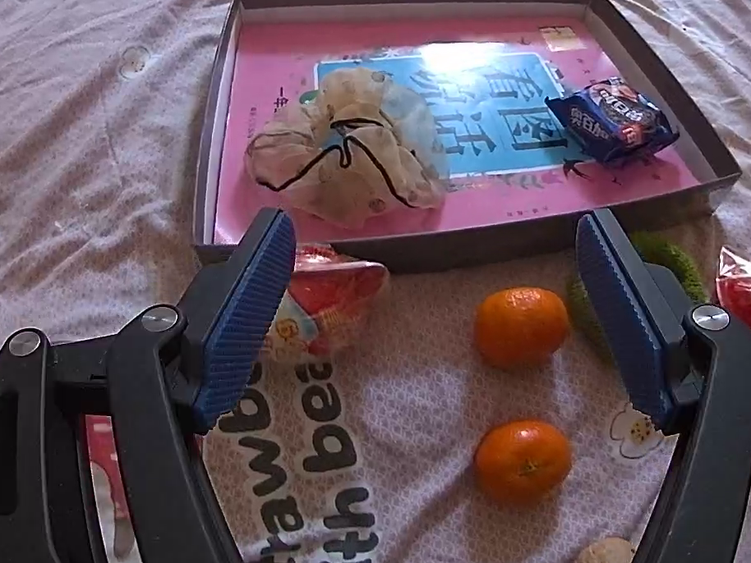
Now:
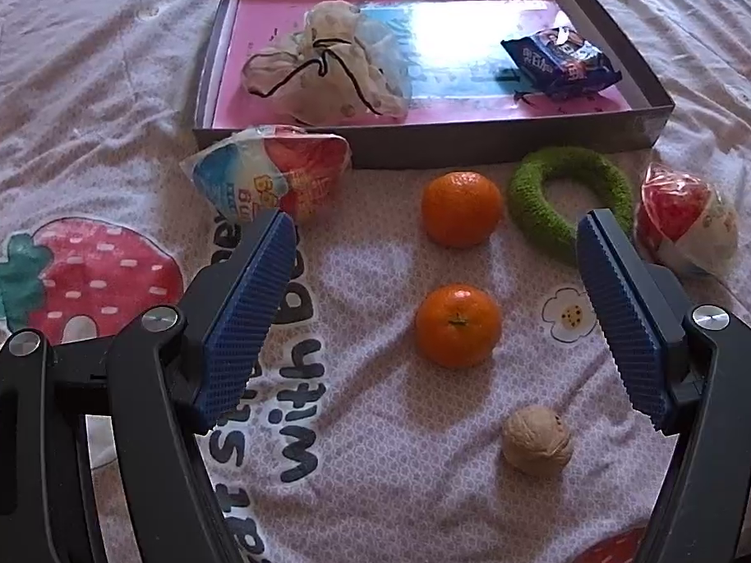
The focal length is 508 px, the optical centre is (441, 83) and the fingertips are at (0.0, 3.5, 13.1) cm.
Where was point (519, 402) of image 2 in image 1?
[589, 530]
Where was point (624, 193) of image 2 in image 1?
[694, 285]
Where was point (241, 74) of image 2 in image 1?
[245, 154]
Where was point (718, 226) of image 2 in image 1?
out of view
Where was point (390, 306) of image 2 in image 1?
[444, 443]
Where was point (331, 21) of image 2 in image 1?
[350, 92]
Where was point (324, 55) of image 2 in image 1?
[345, 142]
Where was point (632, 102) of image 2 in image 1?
[694, 169]
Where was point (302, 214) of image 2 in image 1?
[335, 351]
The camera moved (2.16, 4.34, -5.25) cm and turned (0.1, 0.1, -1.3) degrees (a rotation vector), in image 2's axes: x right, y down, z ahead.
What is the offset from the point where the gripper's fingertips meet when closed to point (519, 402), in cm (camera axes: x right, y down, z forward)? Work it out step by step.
In image 1: (589, 530)
Lens distortion: too large to triangulate
Depth ≈ 19.6 cm
Right of the camera ≈ 3.6 cm
Down from the camera ≈ 14.5 cm
From the fingertips = (right, down, depth) − fingertips = (3.6, 14.5, 19.6) − (0.0, 3.5, 13.1) = (3.6, 11.0, 6.5) cm
Is that point where the fingertips would close? no
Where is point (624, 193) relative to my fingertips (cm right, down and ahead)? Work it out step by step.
In image 1: (694, 285)
Lens distortion: too large to triangulate
Depth ≈ 27.5 cm
Right of the camera ≈ 10.5 cm
Down from the camera ≈ 6.3 cm
From the fingertips = (right, down, depth) − fingertips = (10.5, 6.3, 27.5) − (0.0, 3.5, 13.1) = (10.5, 2.8, 14.4) cm
Is that point where the fingertips would close? no
